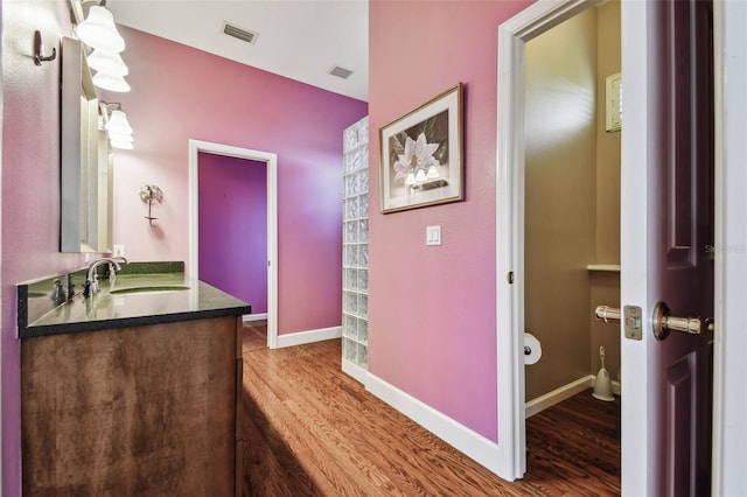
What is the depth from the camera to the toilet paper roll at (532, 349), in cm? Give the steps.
Edges: (529, 333), (530, 365)
True size across the view ≈ 17.9 cm
Size in the image = √((530 - 529)² + (365 - 333)²) = 32 px
Focal length ≈ 330 px
Depth = focal length × true size / size in the image = 330 × 17.9 / 32 = 184.6 cm
